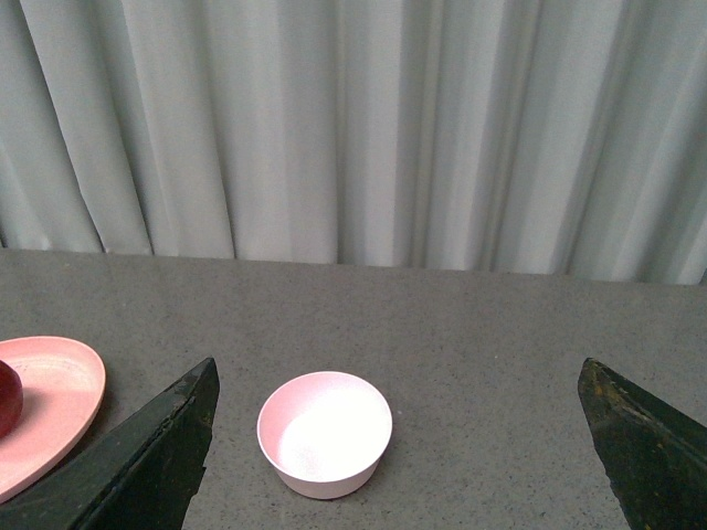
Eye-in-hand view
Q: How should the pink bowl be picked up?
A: Gently, by its rim or sides
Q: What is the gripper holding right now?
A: Nothing
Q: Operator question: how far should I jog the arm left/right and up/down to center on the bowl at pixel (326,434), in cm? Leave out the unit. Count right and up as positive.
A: -3.6, -29.0
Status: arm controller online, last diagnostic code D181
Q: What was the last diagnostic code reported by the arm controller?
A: D181
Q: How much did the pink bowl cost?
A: Can't tell from the photo
